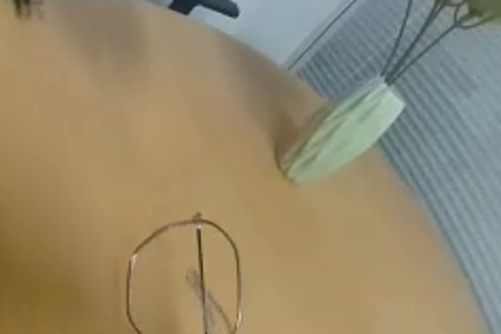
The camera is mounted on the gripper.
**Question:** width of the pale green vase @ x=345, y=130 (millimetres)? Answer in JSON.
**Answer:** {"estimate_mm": 51}

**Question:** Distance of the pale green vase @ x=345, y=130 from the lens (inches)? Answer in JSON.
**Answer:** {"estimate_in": 10.0}

